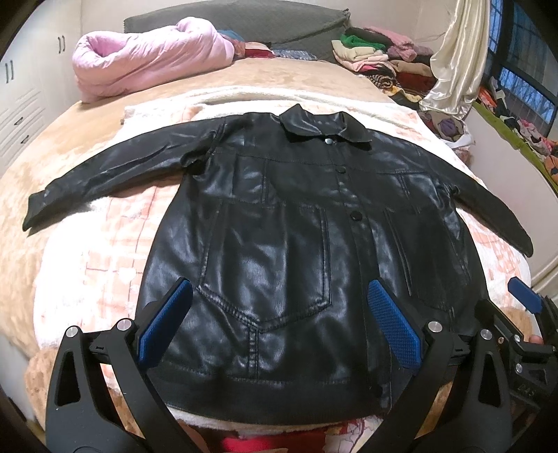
nearest pick (the black leather jacket at 279,227, the rolled pink quilt at 146,59)	The black leather jacket
depth reading for the spot at pixel 207,282	186 millimetres
more remote of the spot at pixel 145,136 and the spot at pixel 281,358	The spot at pixel 145,136
the spot at pixel 321,138 depth	398 millimetres
distance the black leather jacket at 279,227 to the rolled pink quilt at 146,59	1003 millimetres
distance the spot at pixel 321,138 to the spot at pixel 239,158	178 millimetres
